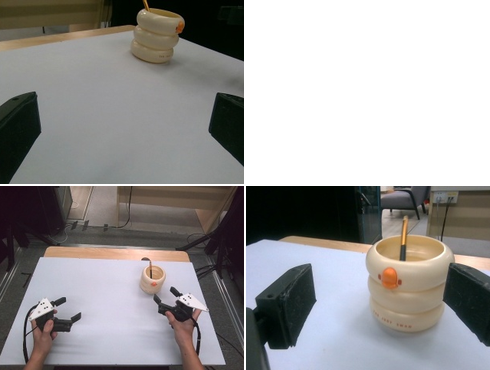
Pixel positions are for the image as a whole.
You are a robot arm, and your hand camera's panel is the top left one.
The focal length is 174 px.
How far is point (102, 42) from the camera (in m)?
0.451
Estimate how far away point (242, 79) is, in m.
0.391
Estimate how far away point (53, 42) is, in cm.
40.7
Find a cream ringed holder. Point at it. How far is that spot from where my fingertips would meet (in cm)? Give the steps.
Where the fingertips would meet: at (121, 99), depth ≈ 11.2 cm
Cream ringed holder: at (157, 35), depth ≈ 35.8 cm
Forward = object depth - fingertip depth = 35.8 - 11.2 = 24.6 cm
Right of the fingertips ≈ 9.5 cm
Down from the fingertips ≈ -12.7 cm
Straight-line distance = √(forward² + right² + down²) = √(24.6² + 9.5² + (-12.7)²) = 29.3 cm
